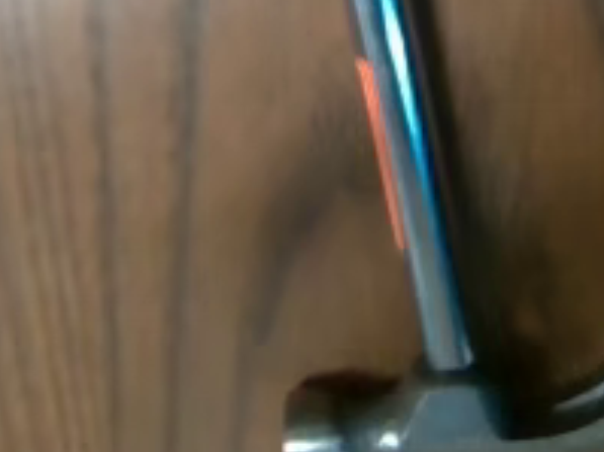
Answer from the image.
Input: How far off is the small steel hammer at x=408, y=226 from whoever took this picture (mm)? Reply in plain English.
Output: Close to 162 mm.
Input: Can you tell how far the spot at x=25, y=110 is from the camera (mm)? Reply in plain English.
Output: Roughly 169 mm from the viewpoint.
Input: Can you tell how far the spot at x=520, y=198 is from the camera (mm)? Reply in plain English.
Output: It's 167 mm away.
Input: Where along the depth axis is the spot at x=344, y=4, counting from the camera (mm)? Reply in plain English.
Output: I'd estimate 155 mm.
Input: Find the real distance, not the image one, between the small steel hammer at x=408, y=226 and the spot at x=353, y=144. (in mm) Reply in plain English.
Output: roughly 16 mm
Input: How far is the spot at x=162, y=77 away from the spot at x=344, y=4 (mm)? Reply in plain English.
Output: The distance is about 33 mm.
Input: Give me the depth of the spot at x=350, y=280. (in mm) Reply in plain English.
Output: About 178 mm from the camera.
